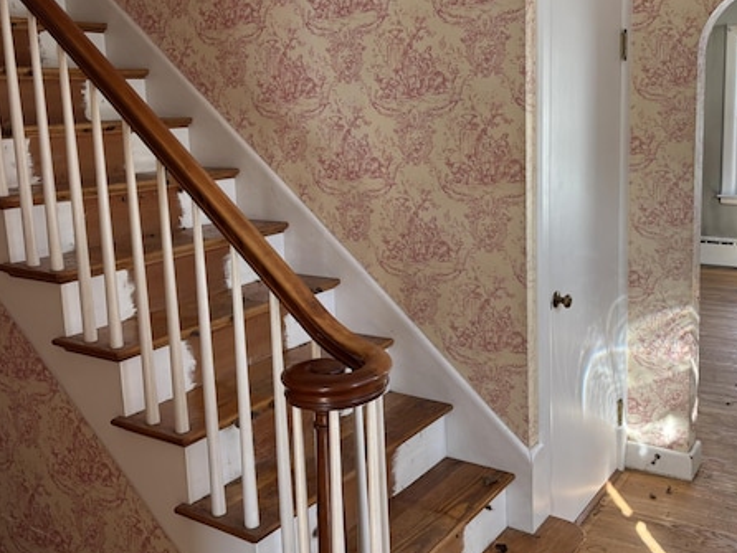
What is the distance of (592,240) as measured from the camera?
2835mm

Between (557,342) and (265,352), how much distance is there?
98 cm

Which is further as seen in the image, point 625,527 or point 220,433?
point 625,527

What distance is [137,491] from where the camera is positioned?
2.18 m

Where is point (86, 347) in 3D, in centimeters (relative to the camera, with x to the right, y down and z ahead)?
(-73, 18, 208)

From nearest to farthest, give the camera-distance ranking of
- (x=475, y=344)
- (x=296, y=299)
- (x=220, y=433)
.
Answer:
1. (x=296, y=299)
2. (x=220, y=433)
3. (x=475, y=344)

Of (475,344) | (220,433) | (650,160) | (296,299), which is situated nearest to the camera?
(296,299)

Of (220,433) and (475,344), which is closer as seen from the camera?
(220,433)

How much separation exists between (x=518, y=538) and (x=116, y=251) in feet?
5.10

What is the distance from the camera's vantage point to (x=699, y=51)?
2803 millimetres

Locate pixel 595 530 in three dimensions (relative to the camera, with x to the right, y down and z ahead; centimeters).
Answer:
(85, 94, 289)

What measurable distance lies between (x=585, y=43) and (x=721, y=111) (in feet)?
16.5

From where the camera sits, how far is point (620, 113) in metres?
2.94

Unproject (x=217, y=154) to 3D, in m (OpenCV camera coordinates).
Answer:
(-0.57, -0.46, 2.96)

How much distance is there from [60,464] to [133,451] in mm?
416

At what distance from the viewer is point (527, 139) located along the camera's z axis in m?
2.28

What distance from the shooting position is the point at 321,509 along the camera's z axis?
57.3 inches

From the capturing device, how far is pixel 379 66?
248 cm

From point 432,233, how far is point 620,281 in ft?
3.36

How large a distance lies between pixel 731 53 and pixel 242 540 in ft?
21.6

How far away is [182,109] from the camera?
9.84ft

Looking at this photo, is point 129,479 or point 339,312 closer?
point 129,479

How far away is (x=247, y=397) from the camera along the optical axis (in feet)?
5.95
